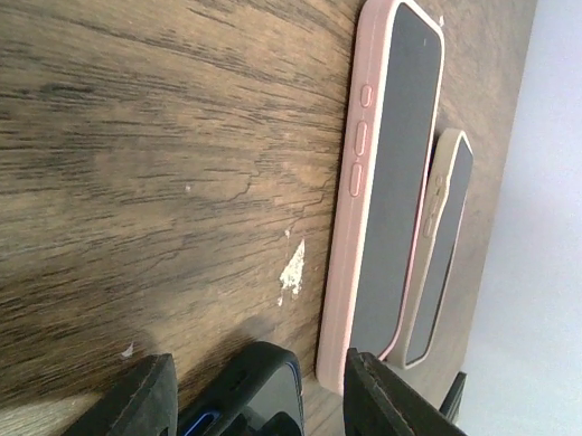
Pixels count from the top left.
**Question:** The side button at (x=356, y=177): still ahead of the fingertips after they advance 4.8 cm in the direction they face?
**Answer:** Yep

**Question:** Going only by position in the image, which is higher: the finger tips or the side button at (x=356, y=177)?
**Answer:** The side button at (x=356, y=177)

